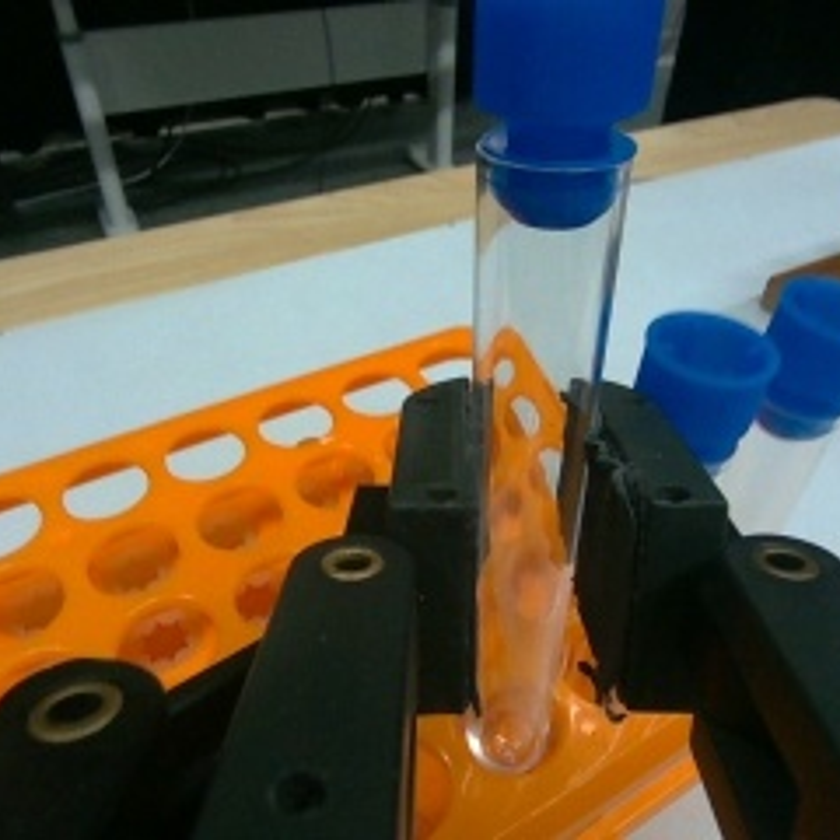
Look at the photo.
If the blue-capped test tube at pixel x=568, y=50 started tipping sideways toward the blue cap at pixel x=705, y=369, which side of the blue-capped test tube, left or right as the camera sees it, would need a brace? -> Right.
If a photographer sorted just the blue cap at pixel x=705, y=369 and the blue-capped test tube into near and far layers, would the blue cap at pixel x=705, y=369 go in the background or the foreground? -> The background.
Dragging both straight at the camera, does the blue cap at pixel x=705, y=369 reach it before the blue-capped test tube? -> No.
If a visual-servo error is the blue-capped test tube's pixel position minus the blue cap at pixel x=705, y=369's, does the x part of that error point right or left? -> Left.
